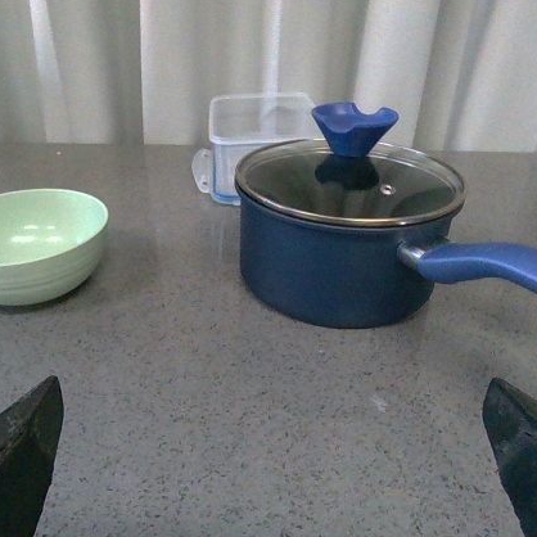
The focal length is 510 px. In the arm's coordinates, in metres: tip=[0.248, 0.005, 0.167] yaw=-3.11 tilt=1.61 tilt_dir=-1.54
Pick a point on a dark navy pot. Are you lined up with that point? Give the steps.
Dark navy pot: at (324, 264)
Going straight down, the gripper lands: below the picture
Offset right in the picture ≈ 0.057 m
Offset up in the picture ≈ 0.229 m
Picture right, in the arm's axes = (cos(yaw), sin(yaw)) = (cos(-3.11), sin(-3.11)) = (-1.000, -0.032)
Picture up, in the arm's axes = (-sin(yaw), cos(yaw)) = (0.032, -1.000)
Move = offset right · picture right + offset up · picture up = 0.057 · (-1.000, -0.032) + 0.229 · (0.032, -1.000) = (-0.050, -0.231) m
Goal = tip + move = (0.248, 0.005) + (-0.050, -0.231) = (0.198, -0.226) m
Distance to move = √((-0.050)² + (-0.231)²) = 0.236 m
Lined up (within 0.02 m)? 0.236 ≥ 0.02, so no
